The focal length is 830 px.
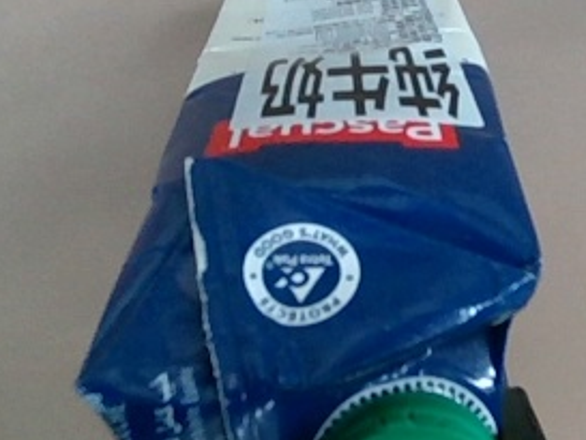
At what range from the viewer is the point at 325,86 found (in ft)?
0.582

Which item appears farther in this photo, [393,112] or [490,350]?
[393,112]

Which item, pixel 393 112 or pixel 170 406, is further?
pixel 393 112

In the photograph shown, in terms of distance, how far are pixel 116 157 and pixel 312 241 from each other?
1.180ft

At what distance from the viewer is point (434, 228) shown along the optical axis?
5.27 inches

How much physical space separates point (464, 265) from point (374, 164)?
24 mm

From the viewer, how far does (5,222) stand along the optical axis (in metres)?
0.501

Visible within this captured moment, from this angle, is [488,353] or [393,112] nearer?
[488,353]

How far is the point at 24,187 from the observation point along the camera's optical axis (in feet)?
1.613

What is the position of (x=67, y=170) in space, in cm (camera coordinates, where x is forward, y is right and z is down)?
(48.4, -12.4, -2.9)

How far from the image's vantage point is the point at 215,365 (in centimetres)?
12.8

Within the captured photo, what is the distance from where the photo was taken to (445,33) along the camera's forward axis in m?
0.206

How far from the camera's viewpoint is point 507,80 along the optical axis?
17.09 inches

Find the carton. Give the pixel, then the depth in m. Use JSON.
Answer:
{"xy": [333, 228], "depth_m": 0.135}

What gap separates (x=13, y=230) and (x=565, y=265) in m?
0.318

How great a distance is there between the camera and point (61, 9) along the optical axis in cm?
44.8

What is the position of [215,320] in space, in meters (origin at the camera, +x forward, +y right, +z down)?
(0.131, -0.011, 0.015)
